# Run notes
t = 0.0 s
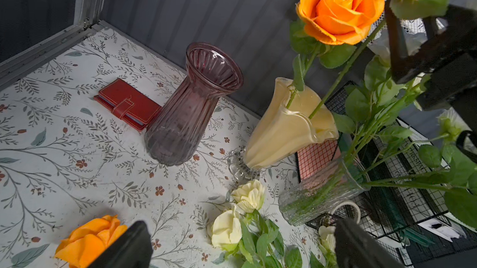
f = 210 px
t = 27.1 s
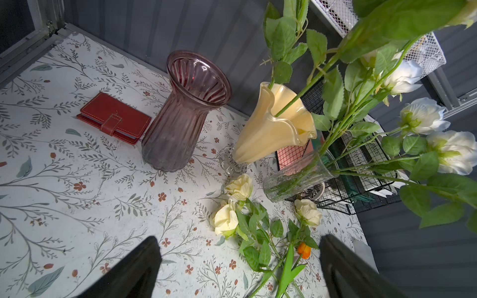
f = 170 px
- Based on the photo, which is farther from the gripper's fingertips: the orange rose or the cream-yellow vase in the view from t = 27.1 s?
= orange rose
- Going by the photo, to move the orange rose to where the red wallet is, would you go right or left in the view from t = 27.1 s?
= left
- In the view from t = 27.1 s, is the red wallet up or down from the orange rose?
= up
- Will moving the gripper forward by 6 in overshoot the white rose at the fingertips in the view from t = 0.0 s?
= No
